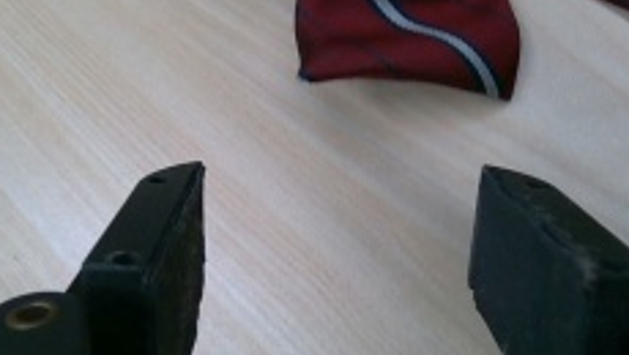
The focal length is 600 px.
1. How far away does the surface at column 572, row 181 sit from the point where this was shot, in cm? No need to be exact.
Roughly 16 centimeters.
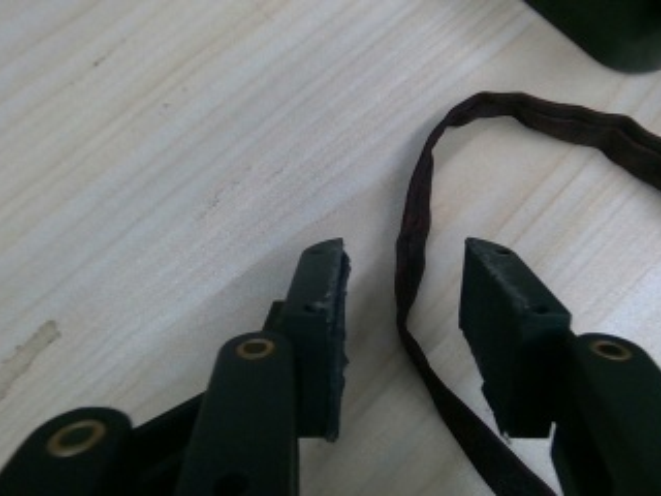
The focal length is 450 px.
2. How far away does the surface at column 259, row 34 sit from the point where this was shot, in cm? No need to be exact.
Roughly 14 centimeters.
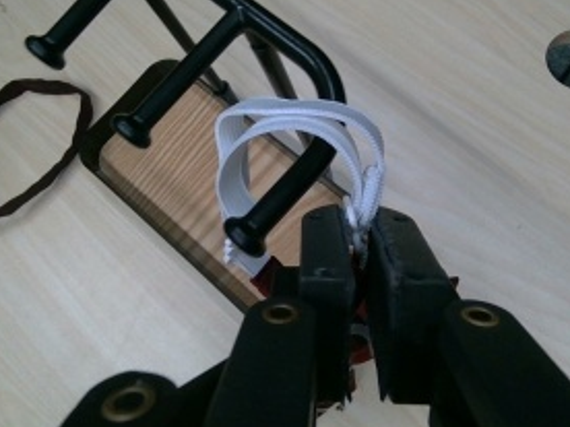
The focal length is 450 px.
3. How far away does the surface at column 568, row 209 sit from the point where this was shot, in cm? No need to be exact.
Roughly 29 centimeters.
